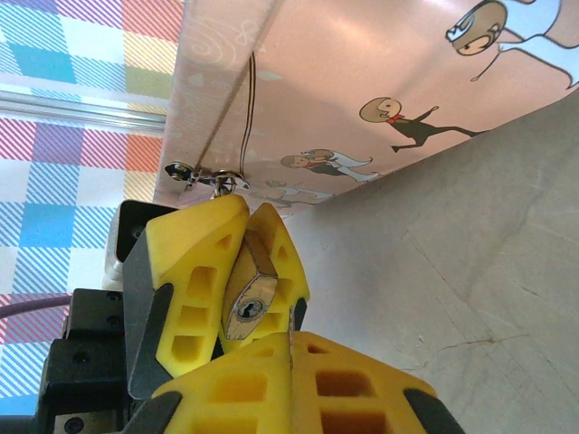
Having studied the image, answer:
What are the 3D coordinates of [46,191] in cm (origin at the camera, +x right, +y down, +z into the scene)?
(-48.0, -5.4, 70.8)

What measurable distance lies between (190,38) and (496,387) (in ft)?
0.463

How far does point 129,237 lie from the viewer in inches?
7.46

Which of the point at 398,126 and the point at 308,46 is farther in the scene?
the point at 398,126

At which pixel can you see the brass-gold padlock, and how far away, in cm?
[244, 303], 11.4 cm

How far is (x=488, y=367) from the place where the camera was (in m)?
0.123

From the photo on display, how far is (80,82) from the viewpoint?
2.238 feet

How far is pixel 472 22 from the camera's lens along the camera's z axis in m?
0.072

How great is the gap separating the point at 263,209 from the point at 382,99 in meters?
0.058

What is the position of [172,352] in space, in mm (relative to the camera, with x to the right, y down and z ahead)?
(-37, 44, 117)

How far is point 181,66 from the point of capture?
0.291 ft

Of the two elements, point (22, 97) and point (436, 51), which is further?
point (22, 97)

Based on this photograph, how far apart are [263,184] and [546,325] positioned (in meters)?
0.121

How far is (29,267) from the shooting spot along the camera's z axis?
0.666 metres

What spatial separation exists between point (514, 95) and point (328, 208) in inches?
5.90

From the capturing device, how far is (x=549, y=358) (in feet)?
0.344

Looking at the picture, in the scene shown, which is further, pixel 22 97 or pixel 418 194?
pixel 22 97

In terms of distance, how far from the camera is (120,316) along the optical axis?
155mm
